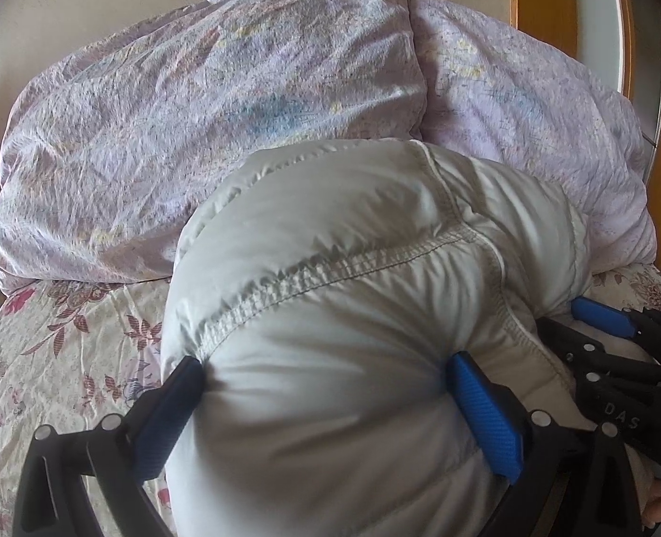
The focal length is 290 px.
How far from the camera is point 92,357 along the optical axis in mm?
178

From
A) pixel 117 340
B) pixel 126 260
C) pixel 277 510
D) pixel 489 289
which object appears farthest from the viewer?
pixel 126 260

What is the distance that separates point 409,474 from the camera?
0.238 feet

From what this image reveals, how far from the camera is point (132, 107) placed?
0.213 metres

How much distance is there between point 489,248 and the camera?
0.123 m

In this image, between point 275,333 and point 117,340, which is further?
point 117,340

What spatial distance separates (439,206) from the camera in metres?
0.129

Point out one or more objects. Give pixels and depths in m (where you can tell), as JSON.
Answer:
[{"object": "light grey puffer jacket", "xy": [339, 330], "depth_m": 0.093}, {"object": "flowered bed sheet", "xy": [49, 350]}]

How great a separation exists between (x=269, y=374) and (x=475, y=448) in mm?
78

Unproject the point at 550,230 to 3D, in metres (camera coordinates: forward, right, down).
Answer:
(0.145, 0.140, -0.026)

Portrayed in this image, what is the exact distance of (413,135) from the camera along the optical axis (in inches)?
10.33

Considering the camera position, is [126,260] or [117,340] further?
[126,260]

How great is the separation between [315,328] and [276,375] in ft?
0.066

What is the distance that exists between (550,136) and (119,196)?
462 mm

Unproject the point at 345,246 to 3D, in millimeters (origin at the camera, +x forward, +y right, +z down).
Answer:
(106, 5, -8)

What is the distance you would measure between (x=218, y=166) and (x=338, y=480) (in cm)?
24.2

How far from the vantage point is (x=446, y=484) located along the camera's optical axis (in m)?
0.069

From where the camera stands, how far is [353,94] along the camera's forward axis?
22.6 centimetres
